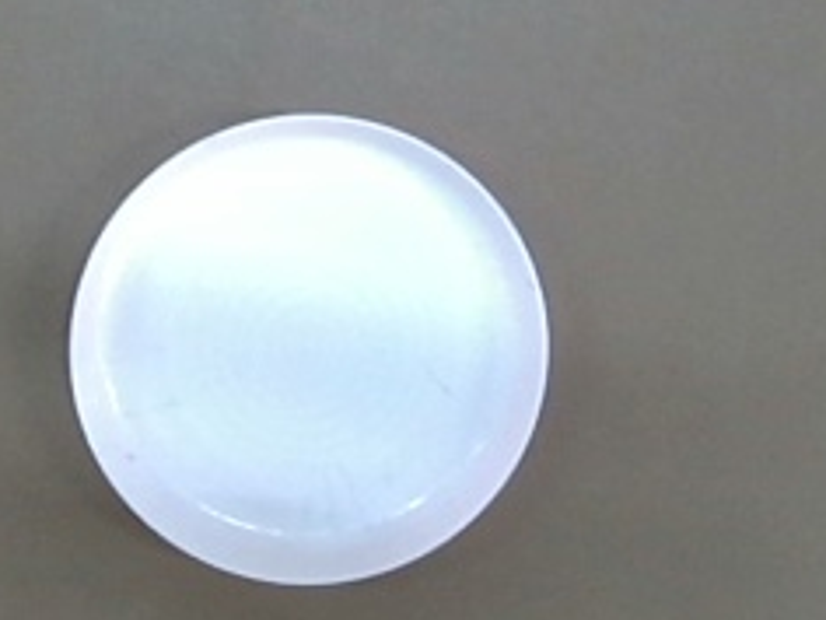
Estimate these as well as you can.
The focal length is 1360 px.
Compute the depth of the white plate at column 306, row 317 in camera coordinates. (in centimetres)
Answer: 53.6
Give me the width of the white plate at column 306, row 317, please. (in centimetres)
Answer: 18.7
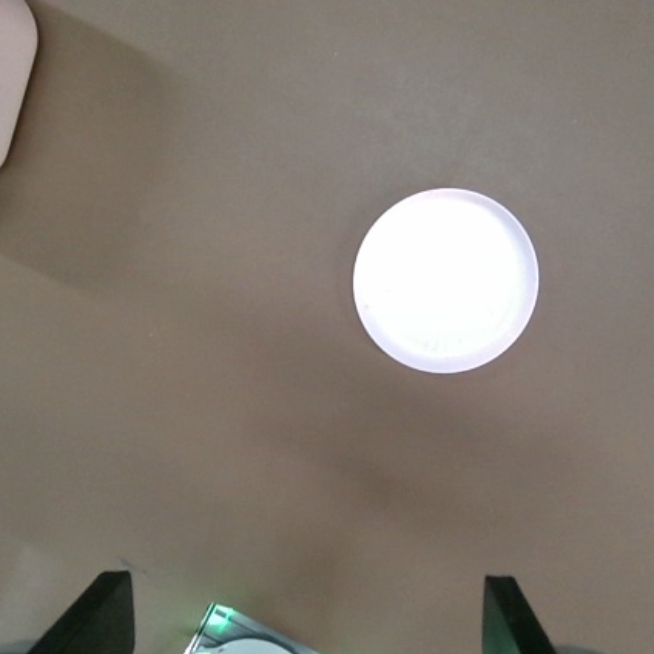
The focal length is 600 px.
Compute the depth of the white plate at column 448, row 269 in camera coordinates. (in centimetres)
Answer: 61.2
